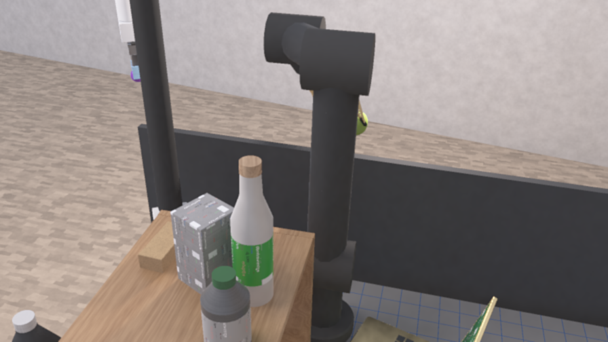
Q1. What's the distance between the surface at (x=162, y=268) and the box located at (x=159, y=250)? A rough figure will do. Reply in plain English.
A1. It comes to 0.03 meters.

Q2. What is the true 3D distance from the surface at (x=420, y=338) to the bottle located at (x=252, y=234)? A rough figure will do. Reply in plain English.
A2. It comes to 0.61 meters.

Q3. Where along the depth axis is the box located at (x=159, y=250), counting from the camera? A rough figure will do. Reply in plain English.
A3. Depth: 0.89 meters.

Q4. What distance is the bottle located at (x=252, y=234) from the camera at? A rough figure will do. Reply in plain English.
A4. Approximately 0.76 meters.

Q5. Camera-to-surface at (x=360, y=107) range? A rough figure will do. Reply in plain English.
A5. Maybe 1.32 meters.

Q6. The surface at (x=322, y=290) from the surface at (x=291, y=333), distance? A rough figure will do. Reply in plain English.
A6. Around 0.11 meters.

